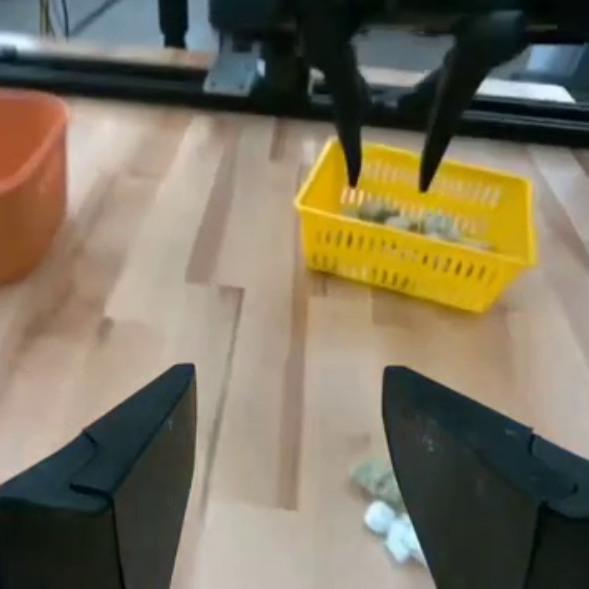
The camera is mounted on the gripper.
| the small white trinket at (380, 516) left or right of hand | right |
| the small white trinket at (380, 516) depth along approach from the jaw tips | 10 centimeters |
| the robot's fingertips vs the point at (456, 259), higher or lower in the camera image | lower |
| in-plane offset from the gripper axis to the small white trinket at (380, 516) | right 5 centimeters / down 12 centimeters |
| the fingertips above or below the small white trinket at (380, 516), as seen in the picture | above |
